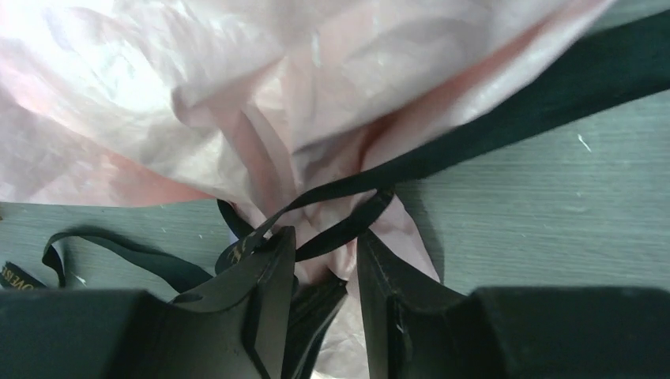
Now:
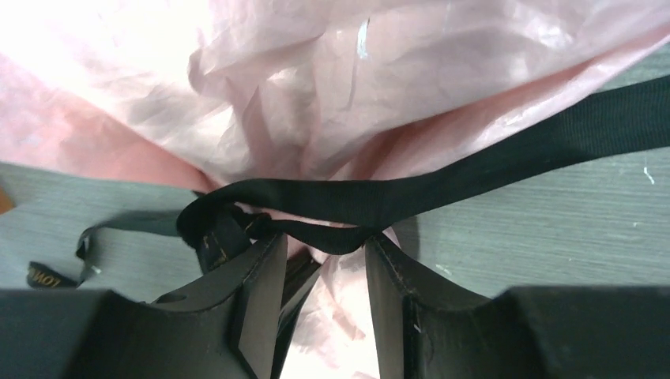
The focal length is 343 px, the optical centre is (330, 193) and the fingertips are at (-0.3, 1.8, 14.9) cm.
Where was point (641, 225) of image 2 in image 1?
[585, 194]
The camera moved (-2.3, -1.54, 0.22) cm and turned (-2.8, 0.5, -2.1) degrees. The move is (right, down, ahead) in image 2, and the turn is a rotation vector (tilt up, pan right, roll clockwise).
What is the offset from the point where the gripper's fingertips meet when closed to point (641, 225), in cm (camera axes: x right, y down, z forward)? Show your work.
In image 1: (585, 194)
Lens distortion: small
With the camera's turn undone = (585, 194) rotated by (2.8, -0.5, 2.1) degrees = (581, 187)
Shift in x = 581 − 641 = -60 px
Pixels from centre = 581 − 330 = 251 px
Depth = (focal length × move right − pixels from centre × move ahead) / shift = (343 × (-2.3) − 251 × 0.22) / (-60) = (-788.9 − 55.22) / (-60) = -844.12 / (-60) = 14.1 cm
Right of the camera ≈ 13.0 cm
Down from the camera ≈ 1.3 cm
Offset = (right, down, depth) − fingertips = (13.0, 1.3, 14.1) − (-0.3, 1.8, 14.9) = (13.3, -0.5, -0.8) cm
If I closed now, would that point be between the fingertips? no
